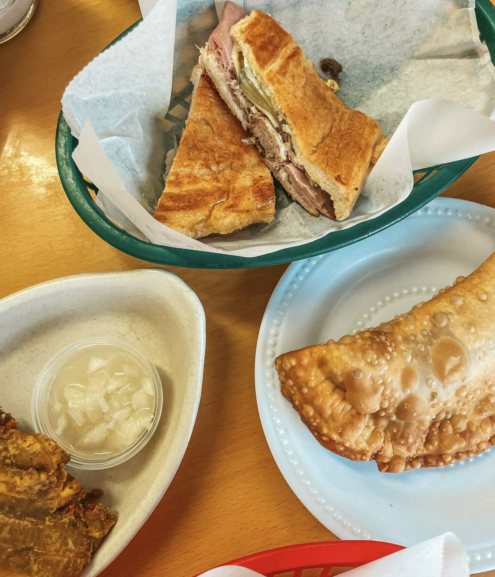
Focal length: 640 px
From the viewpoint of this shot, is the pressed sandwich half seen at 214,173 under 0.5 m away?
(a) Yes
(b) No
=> (a) Yes
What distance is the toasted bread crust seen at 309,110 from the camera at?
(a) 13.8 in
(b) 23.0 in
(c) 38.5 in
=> (a) 13.8 in
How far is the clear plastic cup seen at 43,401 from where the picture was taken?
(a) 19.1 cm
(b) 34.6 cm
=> (b) 34.6 cm
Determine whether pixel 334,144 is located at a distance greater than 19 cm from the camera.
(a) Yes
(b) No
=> (a) Yes
